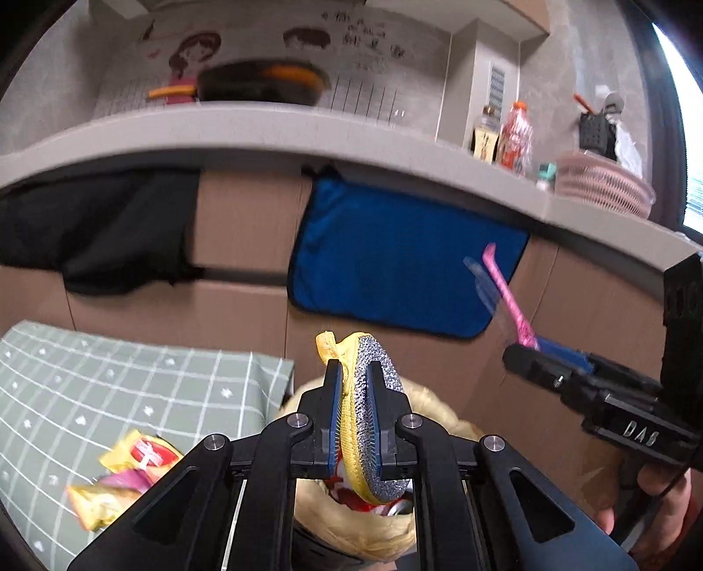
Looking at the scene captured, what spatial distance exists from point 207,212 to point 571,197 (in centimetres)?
63.8

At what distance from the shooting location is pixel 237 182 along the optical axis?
0.290 metres

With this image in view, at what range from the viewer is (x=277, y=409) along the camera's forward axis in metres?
0.343

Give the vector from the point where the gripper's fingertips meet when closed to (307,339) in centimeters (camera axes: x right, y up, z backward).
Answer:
(-6.7, -3.0, -26.8)

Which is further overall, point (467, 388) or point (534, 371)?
point (467, 388)

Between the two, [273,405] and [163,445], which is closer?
[163,445]

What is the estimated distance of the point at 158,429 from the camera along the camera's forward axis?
0.217 m

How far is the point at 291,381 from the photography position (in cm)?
39.8

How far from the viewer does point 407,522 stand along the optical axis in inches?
6.71

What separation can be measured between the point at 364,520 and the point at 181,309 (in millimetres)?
352

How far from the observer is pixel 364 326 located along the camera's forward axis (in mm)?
409

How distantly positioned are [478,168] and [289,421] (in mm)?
372

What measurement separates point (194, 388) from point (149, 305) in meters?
0.150

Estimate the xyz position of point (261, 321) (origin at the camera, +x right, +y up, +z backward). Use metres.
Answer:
(-0.131, -0.036, -0.372)

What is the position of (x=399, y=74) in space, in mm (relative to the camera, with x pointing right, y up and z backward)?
(162, 769, -690)

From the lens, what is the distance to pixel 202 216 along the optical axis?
296 millimetres

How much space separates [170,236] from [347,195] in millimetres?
225

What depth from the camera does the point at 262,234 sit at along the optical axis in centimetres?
32.3

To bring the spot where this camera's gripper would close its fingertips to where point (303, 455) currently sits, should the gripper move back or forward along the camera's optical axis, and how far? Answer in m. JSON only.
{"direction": "back", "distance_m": 0.066}

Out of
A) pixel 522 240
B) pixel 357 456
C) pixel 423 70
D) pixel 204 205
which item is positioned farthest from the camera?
pixel 423 70

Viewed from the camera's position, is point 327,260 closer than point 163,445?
No

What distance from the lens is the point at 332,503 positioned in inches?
7.21

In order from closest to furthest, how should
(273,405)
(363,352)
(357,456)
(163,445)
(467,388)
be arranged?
(357,456)
(363,352)
(163,445)
(273,405)
(467,388)

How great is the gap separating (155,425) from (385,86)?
1041 mm

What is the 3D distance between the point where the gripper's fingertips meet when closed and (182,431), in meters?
0.241

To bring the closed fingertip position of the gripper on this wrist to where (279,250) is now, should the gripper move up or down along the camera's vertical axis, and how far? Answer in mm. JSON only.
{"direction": "up", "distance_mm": 95}

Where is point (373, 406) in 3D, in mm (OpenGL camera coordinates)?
(7, -37, -87)
